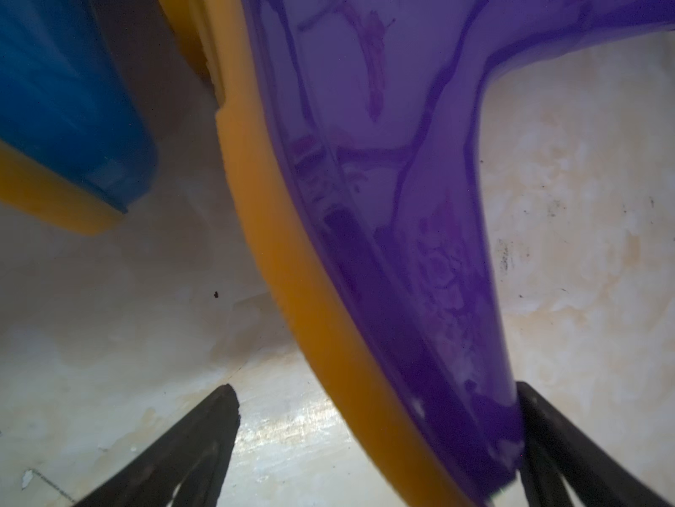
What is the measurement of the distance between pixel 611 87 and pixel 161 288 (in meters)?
0.266

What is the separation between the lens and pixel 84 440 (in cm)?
13.6

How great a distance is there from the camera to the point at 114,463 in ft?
0.451

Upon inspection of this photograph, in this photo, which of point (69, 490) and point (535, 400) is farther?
point (69, 490)

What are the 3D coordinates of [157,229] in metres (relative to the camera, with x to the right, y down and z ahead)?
(-0.080, -0.011, 0.136)

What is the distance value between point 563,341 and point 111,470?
0.234 meters

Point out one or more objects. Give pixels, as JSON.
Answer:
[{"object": "orange sole", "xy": [310, 307]}]

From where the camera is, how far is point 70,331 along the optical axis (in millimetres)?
135

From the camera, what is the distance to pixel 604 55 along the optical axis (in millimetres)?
149

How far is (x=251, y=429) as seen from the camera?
0.465 feet

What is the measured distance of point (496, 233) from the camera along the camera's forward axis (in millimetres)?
147

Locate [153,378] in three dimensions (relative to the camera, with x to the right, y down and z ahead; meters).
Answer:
(-0.082, 0.052, 0.138)

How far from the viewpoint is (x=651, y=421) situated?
0.520 feet

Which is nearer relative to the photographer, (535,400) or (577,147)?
(535,400)

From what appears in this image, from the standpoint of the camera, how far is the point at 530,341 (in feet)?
0.495

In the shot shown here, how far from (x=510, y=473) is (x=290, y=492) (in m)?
0.117

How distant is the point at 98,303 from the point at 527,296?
0.694 ft
